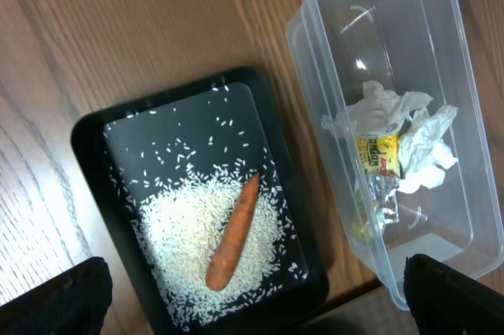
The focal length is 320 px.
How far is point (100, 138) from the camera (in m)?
0.312
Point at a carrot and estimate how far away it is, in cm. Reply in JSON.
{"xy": [223, 264], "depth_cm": 32.5}
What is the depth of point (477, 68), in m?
0.395
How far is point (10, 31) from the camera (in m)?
0.288
